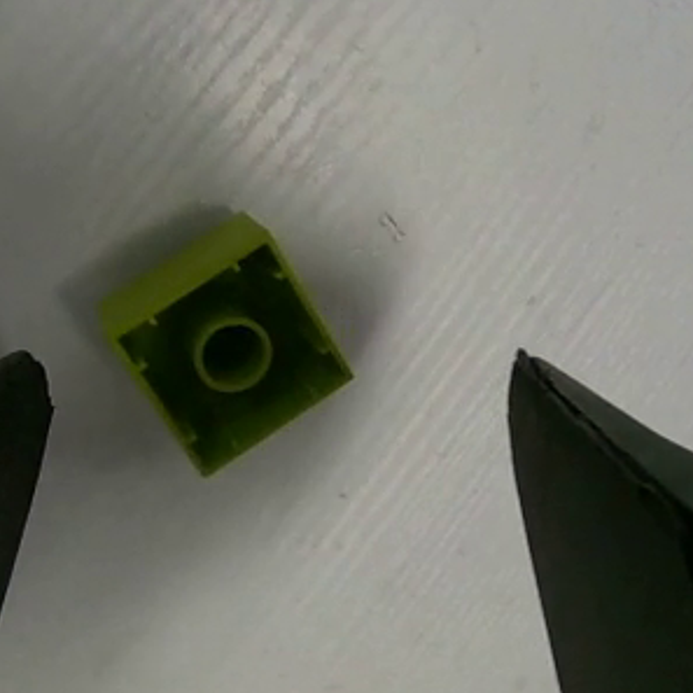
Q: How far from the camera would you say the small green studded plastic brick near (215, 330) is? (Unit: cm) Leave out the unit.
A: 15
Q: Looking at the picture, what's the actual width of the small green studded plastic brick near (215, 330)? (Unit: cm) Leave out the unit.
A: 3
